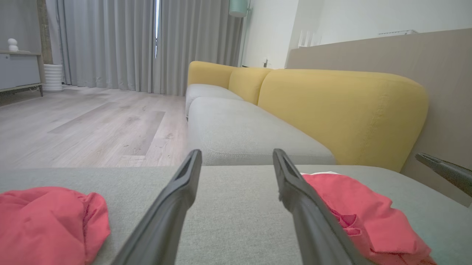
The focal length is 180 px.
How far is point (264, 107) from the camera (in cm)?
152.7
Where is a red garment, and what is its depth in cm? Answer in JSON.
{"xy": [54, 228], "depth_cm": 15.0}
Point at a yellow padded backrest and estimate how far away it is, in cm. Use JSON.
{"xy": [359, 109], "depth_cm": 70.4}
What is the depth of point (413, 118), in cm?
68.0
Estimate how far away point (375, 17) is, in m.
1.226
